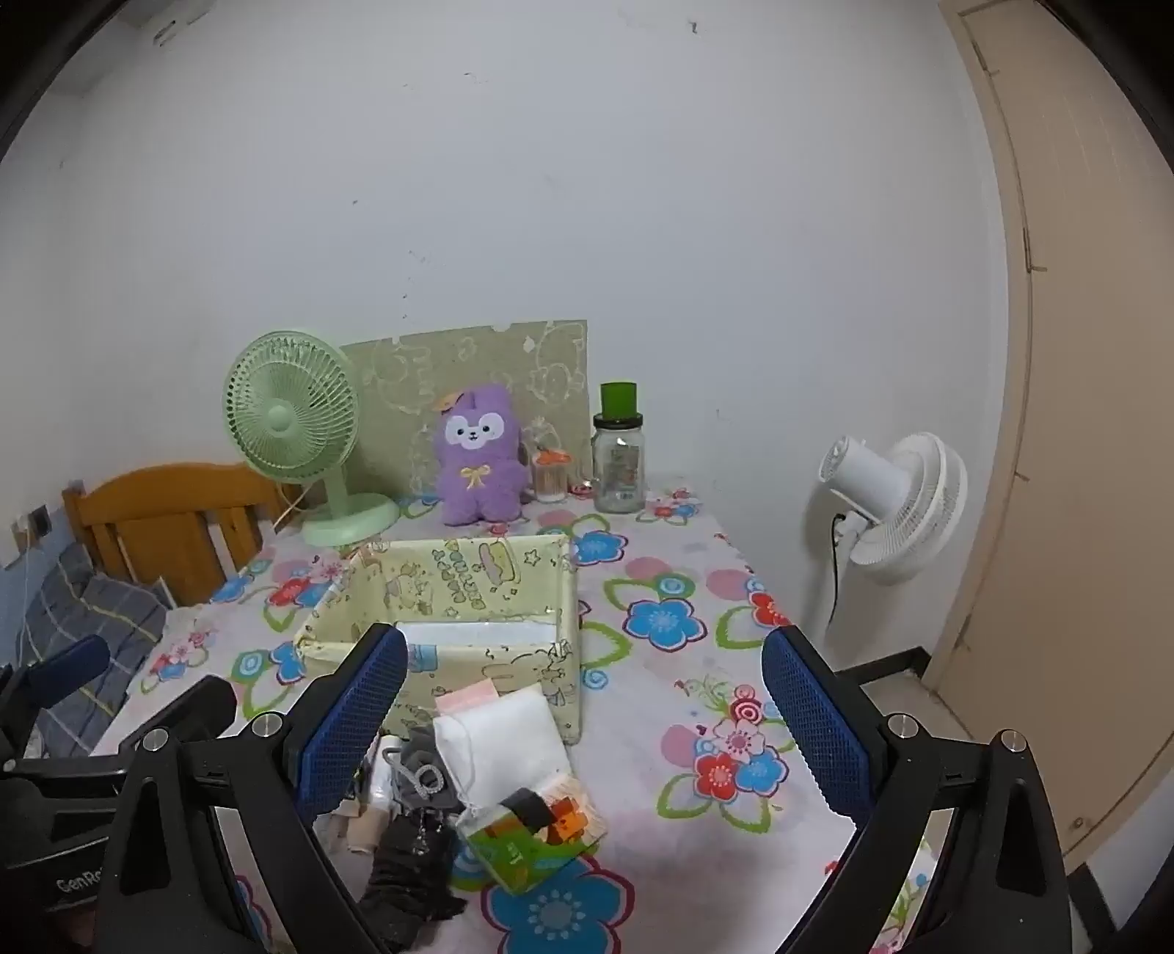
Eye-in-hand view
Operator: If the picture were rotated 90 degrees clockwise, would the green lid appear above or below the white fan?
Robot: above
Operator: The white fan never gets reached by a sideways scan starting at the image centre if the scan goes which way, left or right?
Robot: left
